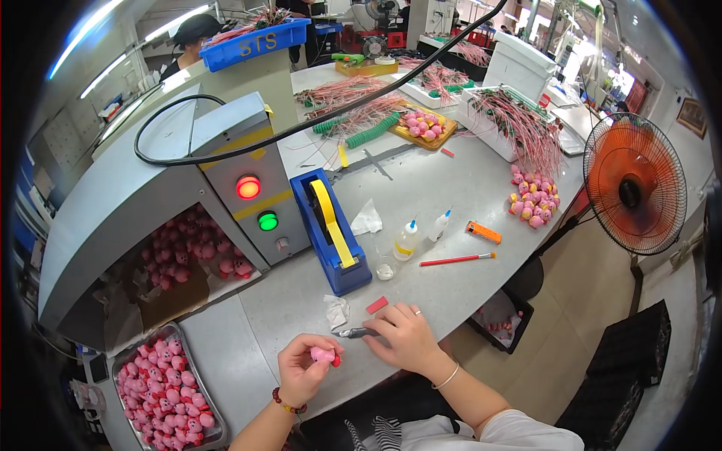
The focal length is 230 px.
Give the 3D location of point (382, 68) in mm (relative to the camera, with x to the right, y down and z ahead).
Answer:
(57, -740, 821)

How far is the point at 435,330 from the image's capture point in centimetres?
36.2

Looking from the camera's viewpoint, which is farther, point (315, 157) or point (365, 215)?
point (315, 157)

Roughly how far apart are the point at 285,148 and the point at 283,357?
0.517 m

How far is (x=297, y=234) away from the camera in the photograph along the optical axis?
1.241 ft

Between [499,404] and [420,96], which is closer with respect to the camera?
[499,404]

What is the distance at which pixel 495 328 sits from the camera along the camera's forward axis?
1027mm

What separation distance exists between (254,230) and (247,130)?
15.2 centimetres

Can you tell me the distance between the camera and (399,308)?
334 millimetres

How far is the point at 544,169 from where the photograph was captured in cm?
53.8

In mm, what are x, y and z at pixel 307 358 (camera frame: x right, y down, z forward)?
(-79, 155, 257)

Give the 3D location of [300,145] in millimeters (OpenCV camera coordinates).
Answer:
(-185, -245, 569)

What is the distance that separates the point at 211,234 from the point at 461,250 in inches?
19.65

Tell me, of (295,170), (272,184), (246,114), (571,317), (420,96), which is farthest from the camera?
(571,317)

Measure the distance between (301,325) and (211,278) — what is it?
0.193 meters

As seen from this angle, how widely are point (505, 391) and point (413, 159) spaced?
48.03 inches

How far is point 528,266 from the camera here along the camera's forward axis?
3.870 feet

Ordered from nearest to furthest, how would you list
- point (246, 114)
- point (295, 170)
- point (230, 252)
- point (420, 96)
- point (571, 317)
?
point (246, 114) < point (230, 252) < point (295, 170) < point (420, 96) < point (571, 317)

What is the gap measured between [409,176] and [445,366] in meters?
0.408

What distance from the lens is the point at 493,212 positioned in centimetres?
48.6

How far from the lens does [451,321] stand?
1.213 feet

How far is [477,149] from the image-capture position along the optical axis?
0.606 metres

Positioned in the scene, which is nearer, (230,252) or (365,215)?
(230,252)
